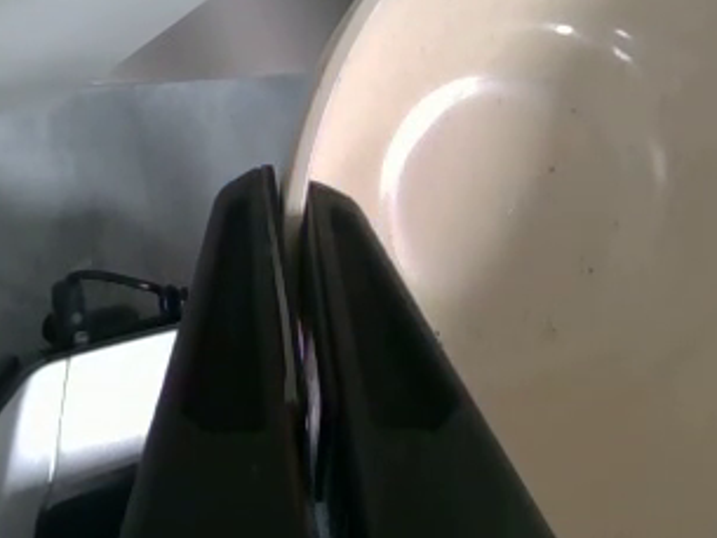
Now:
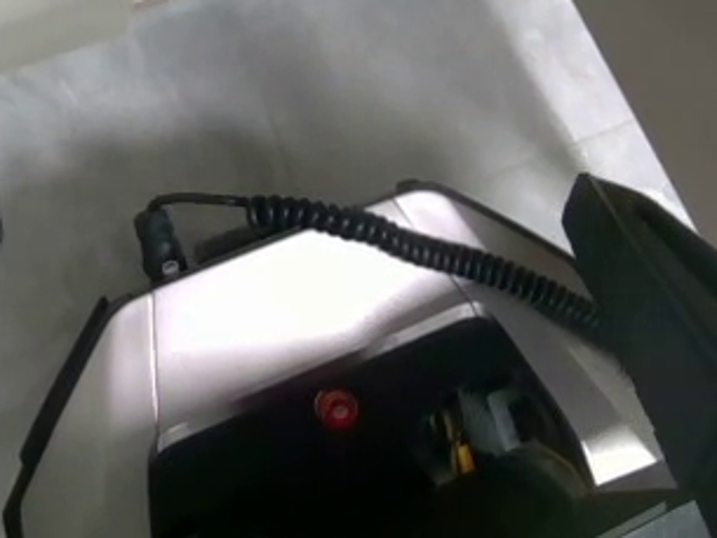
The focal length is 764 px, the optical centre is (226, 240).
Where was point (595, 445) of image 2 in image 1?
hidden
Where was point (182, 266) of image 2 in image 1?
[90, 337]
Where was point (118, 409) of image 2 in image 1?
[18, 466]
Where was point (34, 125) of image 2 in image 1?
out of view
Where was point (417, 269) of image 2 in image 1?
hidden
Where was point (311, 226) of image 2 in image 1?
hidden
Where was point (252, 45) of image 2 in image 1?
[146, 139]
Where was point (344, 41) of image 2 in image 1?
[223, 152]
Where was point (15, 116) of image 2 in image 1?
out of view
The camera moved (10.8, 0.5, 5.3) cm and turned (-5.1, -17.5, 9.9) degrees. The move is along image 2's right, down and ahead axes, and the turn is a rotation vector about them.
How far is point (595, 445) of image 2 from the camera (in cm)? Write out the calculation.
In image 1: hidden, so can't triangulate
Estimated depth ≈ 52.8 cm
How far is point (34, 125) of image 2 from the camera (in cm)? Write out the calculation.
In image 1: out of view, so can't triangulate
Estimated depth ≈ 67.5 cm
